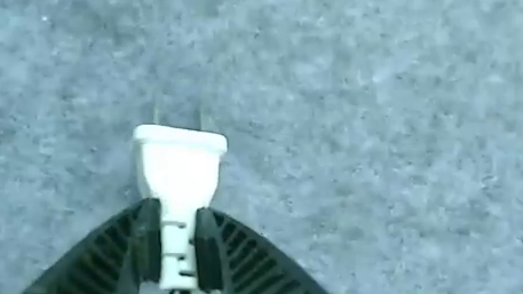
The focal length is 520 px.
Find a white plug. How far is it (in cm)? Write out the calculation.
Position in the image: (179, 159)
Edge pixels: (160, 285), (182, 129)
Size in the image = √((182 − 160)² + (285 − 129)²) = 158 px
Physical size ≈ 3.9 cm
Distance = focal length × physical size / size in the image = 520 × 3.9 / 158 = 12.8 cm
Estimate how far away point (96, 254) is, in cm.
10.4
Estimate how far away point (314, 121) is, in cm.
15.0
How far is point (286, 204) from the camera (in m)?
0.150
